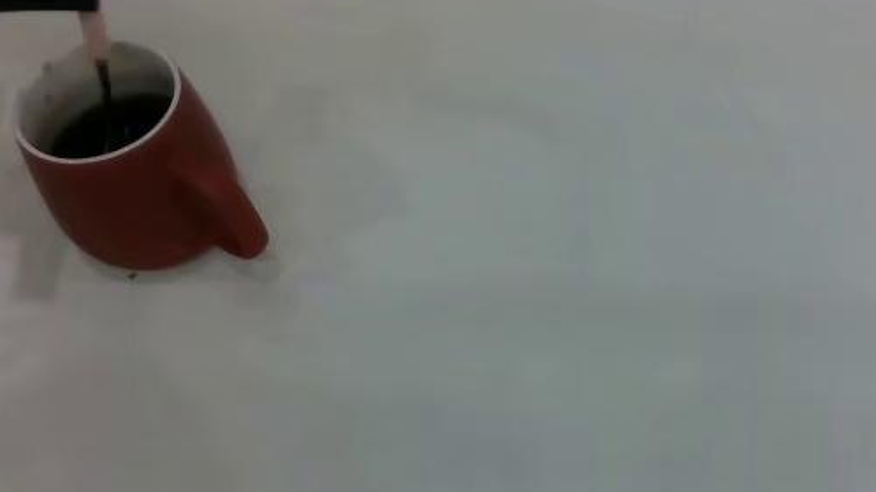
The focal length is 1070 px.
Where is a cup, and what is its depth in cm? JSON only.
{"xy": [122, 190], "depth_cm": 52.7}
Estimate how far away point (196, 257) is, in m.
0.580
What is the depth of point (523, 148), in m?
0.617
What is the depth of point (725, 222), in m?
0.591
